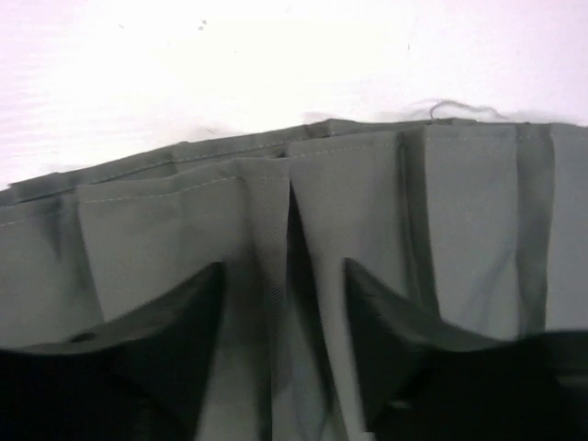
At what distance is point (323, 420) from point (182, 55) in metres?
0.195

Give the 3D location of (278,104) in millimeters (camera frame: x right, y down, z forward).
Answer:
(-9, -60, 183)

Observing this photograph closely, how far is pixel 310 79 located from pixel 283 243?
8.8 centimetres

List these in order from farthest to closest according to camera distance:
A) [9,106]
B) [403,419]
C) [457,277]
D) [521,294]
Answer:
[521,294] > [457,277] > [9,106] > [403,419]

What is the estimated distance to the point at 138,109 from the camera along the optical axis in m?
0.168

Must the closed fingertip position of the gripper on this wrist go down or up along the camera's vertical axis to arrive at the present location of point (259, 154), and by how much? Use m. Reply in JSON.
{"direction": "up", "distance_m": 0.052}

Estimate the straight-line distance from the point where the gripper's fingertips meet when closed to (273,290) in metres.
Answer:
0.026

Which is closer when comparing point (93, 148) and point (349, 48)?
point (93, 148)

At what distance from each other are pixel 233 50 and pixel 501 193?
6.35 inches

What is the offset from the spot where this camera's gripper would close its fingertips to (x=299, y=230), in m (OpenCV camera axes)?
(0.007, -0.016, 0.012)

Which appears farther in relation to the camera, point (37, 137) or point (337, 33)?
point (337, 33)

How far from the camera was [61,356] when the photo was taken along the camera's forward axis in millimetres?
54

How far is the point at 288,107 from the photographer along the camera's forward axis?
0.184 meters

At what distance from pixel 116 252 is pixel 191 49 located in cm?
10.1

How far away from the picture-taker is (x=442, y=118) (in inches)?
8.10

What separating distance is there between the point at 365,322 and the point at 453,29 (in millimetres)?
185

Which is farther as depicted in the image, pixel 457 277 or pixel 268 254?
pixel 457 277

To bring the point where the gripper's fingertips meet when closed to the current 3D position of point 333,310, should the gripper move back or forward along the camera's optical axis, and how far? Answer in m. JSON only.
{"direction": "forward", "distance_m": 0.031}

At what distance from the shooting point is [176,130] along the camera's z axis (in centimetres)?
17.2

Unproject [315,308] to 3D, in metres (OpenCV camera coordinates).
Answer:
(0.010, 0.042, 0.180)

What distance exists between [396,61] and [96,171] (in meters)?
0.163

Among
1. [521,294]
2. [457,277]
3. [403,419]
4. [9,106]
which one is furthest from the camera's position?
[521,294]

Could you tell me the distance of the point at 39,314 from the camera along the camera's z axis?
0.153 metres

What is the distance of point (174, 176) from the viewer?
0.500 ft

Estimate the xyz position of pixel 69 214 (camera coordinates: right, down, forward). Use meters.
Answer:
(-0.096, -0.004, 0.152)

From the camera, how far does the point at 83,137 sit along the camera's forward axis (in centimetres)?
16.3

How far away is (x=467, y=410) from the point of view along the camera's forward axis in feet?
0.168
